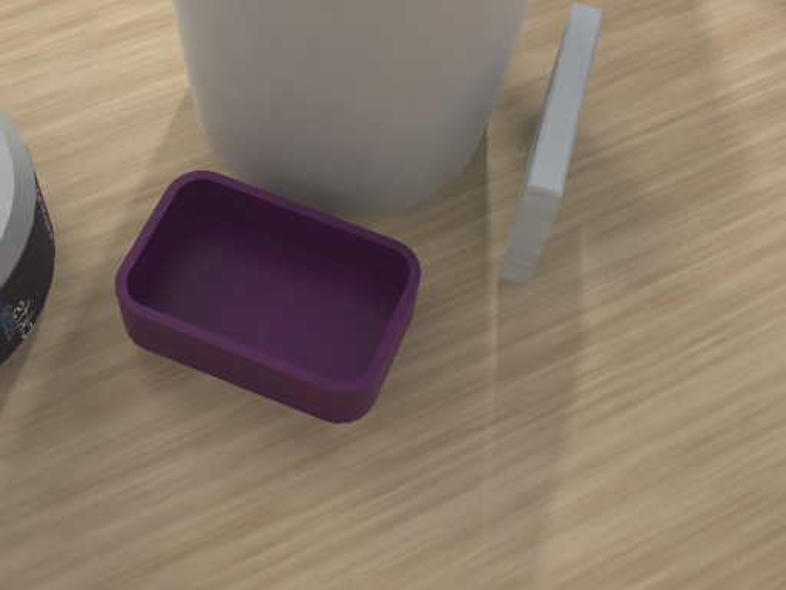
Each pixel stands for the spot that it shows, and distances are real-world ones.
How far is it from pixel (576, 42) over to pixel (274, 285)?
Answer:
96 millimeters.
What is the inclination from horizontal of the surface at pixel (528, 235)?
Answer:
90°.
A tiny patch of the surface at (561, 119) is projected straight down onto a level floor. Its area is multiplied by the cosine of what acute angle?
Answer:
0°.
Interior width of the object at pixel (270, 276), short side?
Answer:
38 millimeters.
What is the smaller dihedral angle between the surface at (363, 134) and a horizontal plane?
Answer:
87°.
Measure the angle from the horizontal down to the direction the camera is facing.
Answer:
61°.
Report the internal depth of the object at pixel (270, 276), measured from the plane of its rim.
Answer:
16 millimeters.
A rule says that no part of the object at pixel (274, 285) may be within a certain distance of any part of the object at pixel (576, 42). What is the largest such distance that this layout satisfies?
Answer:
23 millimeters.
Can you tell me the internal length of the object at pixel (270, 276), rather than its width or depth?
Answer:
61 millimeters.
